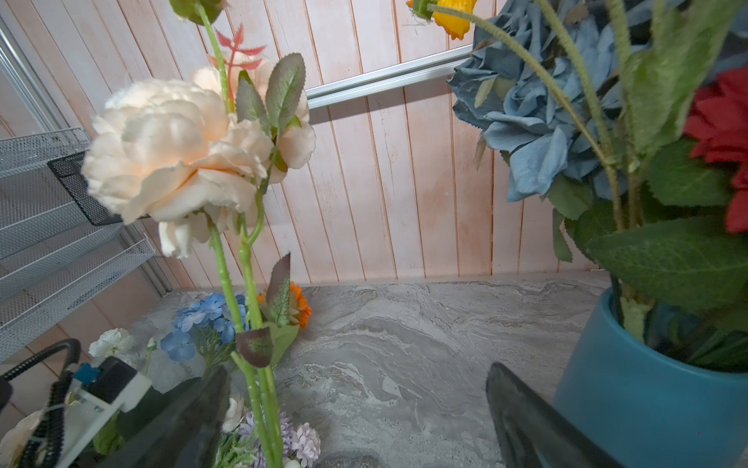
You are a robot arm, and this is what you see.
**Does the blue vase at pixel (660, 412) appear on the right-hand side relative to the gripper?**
yes

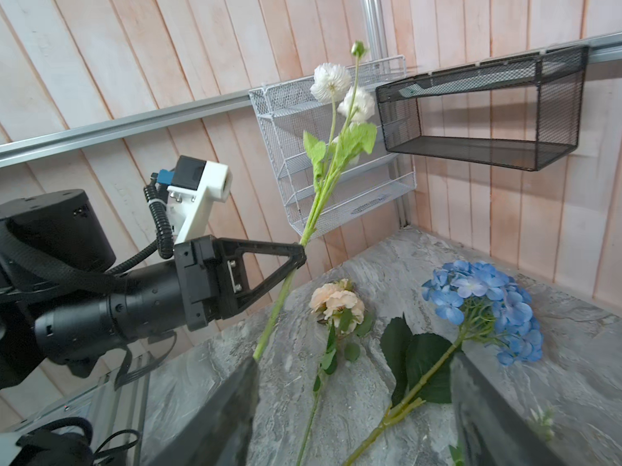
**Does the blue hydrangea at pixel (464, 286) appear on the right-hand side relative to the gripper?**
yes

